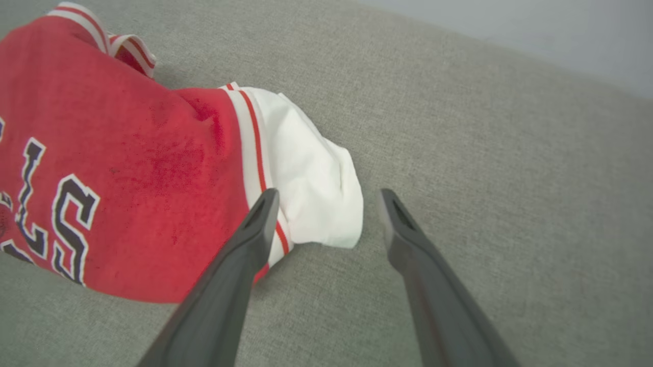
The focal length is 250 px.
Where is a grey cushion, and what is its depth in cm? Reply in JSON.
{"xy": [506, 146], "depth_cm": 18.9}
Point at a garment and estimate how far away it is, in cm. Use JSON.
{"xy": [141, 163], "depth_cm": 12.3}
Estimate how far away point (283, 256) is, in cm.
14.4
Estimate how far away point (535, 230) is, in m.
0.16
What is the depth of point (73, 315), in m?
0.14
